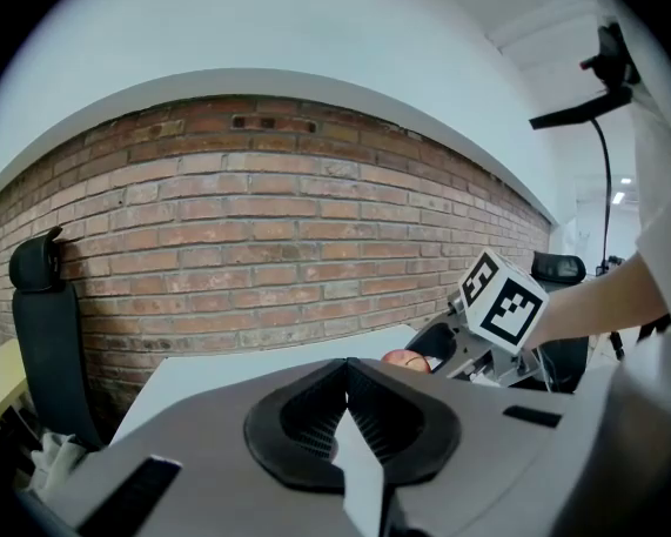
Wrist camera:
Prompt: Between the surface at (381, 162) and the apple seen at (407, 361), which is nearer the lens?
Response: The apple seen at (407, 361) is nearer the lens.

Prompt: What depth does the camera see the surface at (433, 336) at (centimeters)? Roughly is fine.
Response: 24 cm from the camera.

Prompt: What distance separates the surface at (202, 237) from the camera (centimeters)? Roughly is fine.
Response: Around 39 cm.

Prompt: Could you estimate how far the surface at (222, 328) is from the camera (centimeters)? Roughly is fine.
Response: It's about 43 cm away.

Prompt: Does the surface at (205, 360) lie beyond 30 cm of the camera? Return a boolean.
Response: True

